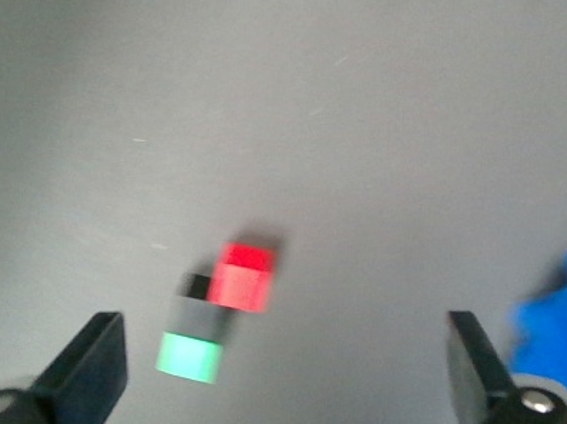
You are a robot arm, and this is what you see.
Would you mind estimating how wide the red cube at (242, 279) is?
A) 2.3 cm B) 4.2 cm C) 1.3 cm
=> B
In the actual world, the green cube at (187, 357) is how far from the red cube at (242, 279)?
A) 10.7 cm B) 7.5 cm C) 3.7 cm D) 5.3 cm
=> B
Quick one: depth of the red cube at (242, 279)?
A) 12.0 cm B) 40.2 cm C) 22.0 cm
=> B
